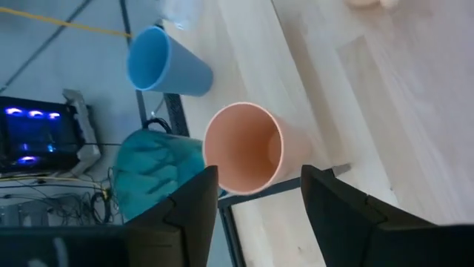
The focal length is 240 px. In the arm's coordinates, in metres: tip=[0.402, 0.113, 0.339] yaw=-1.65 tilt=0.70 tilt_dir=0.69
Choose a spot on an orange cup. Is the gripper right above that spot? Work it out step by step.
Orange cup: pixel (244, 149)
Spot straight below the gripper: (348, 170)
Gap right in the picture ≈ -0.079 m
Gap up in the picture ≈ 0.025 m
Picture right, in the arm's axes = (cos(yaw), sin(yaw)) = (cos(-1.65), sin(-1.65)) = (-0.079, -0.997)
Picture up, in the arm's axes = (-sin(yaw), cos(yaw)) = (0.997, -0.079)
Move = gap right · picture right + gap up · picture up = -0.079 · (-0.079, -0.997) + 0.025 · (0.997, -0.079) = (0.031, 0.077) m
Target = tip + move = (0.402, 0.113) + (0.031, 0.077) = (0.433, 0.190) m
Length of the move = √(0.031² + 0.077²) = 0.083 m
Lined up (within 0.02 m)? 0.083 ≥ 0.02, so no
